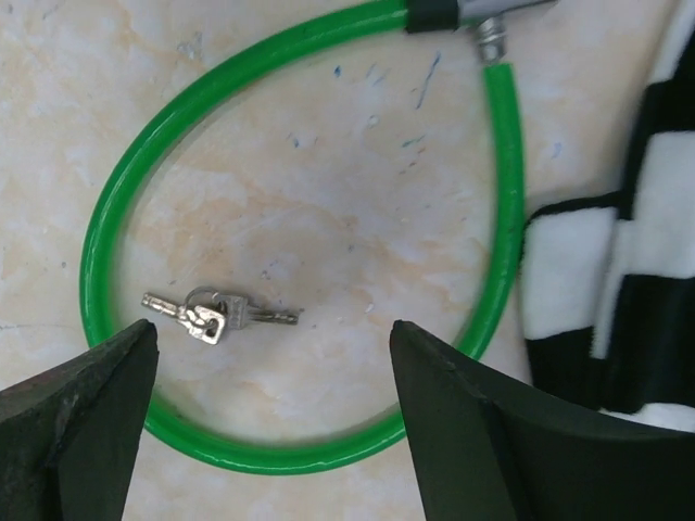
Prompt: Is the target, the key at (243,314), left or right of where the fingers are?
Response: Left.

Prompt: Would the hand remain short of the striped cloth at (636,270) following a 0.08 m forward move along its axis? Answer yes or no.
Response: No.

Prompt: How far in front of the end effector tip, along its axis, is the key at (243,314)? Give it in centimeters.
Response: 4.5 cm.

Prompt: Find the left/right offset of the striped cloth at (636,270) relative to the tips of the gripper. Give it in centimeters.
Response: Right 14.4 cm.

